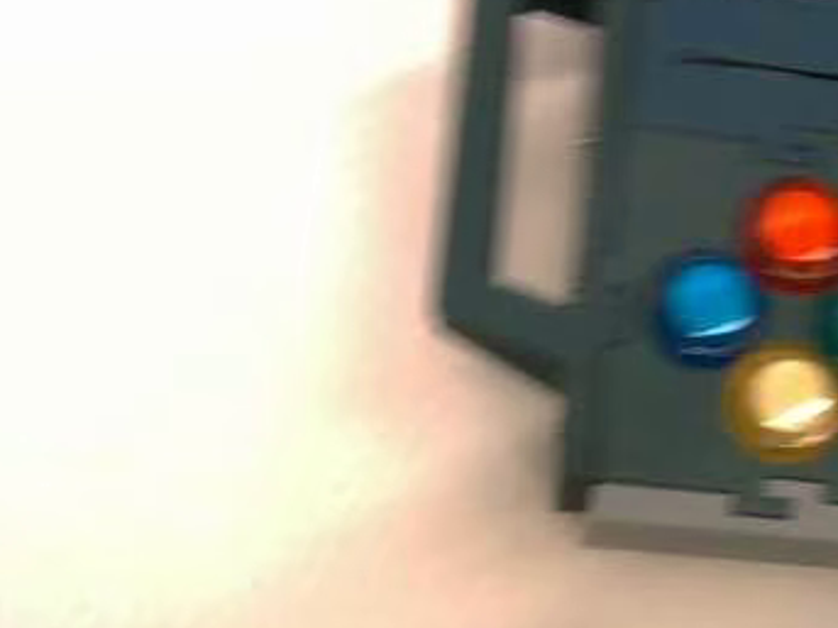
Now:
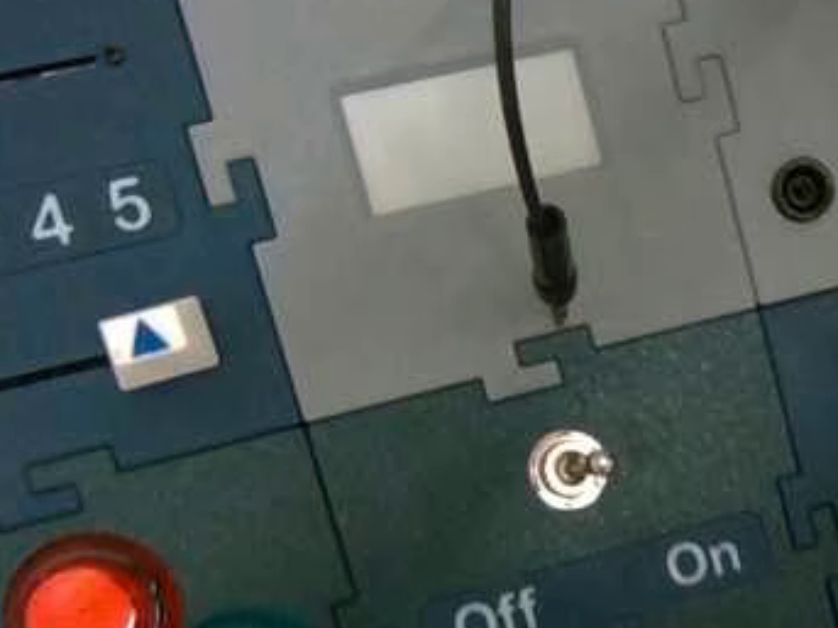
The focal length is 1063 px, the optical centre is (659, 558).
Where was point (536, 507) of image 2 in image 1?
out of view
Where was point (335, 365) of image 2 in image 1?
out of view
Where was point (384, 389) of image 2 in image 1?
out of view
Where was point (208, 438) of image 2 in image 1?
out of view
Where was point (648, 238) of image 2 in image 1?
out of view
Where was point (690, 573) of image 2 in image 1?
out of view
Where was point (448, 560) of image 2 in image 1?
out of view
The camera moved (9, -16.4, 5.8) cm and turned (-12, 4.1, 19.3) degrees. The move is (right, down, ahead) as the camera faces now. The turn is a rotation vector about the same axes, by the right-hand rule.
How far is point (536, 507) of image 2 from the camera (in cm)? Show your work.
In image 1: out of view, so can't triangulate
Depth ≈ 22.7 cm
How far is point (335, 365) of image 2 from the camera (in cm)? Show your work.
In image 1: out of view, so can't triangulate
Depth ≈ 21.7 cm
